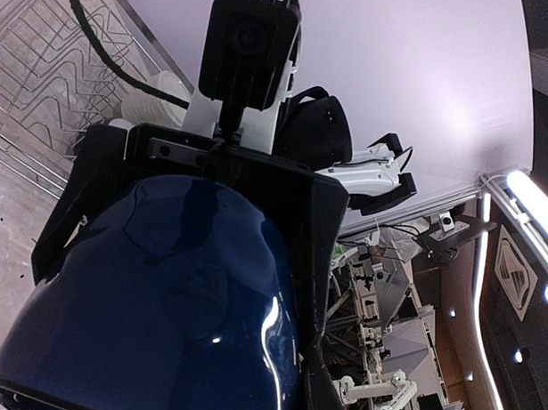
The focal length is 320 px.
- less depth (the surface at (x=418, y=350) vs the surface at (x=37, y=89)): surface at (x=37, y=89)
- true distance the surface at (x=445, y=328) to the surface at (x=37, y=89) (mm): 5816
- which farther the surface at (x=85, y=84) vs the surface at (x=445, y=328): surface at (x=445, y=328)
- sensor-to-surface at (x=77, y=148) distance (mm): 367
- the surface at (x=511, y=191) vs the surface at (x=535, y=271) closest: surface at (x=511, y=191)
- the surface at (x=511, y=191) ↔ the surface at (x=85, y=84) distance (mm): 966
